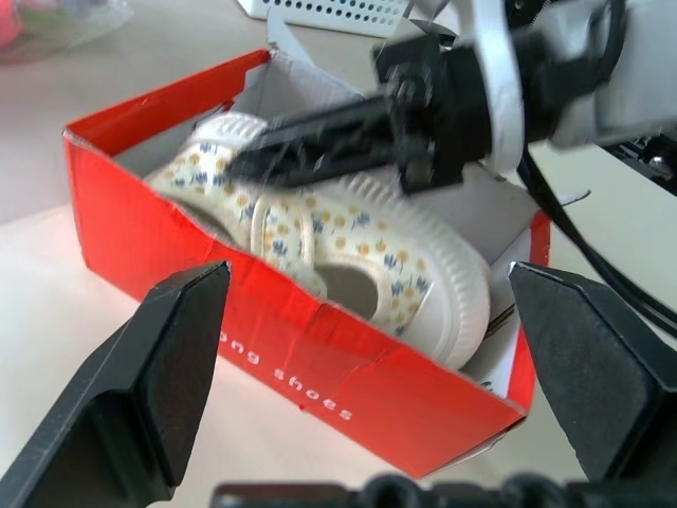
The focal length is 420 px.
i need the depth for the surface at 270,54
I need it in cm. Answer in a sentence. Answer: The z-distance from the camera to the surface at 270,54 is 24.1 centimeters.
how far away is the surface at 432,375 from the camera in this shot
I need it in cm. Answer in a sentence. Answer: Relative to the camera, the surface at 432,375 sits at a depth of 13.8 centimeters.
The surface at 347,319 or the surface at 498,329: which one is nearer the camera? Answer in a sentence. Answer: Of the surface at 498,329 and the surface at 347,319, the one nearer the lens is the surface at 347,319.
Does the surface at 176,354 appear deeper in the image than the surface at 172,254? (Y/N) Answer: N.
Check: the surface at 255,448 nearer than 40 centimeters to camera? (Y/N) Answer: Y.
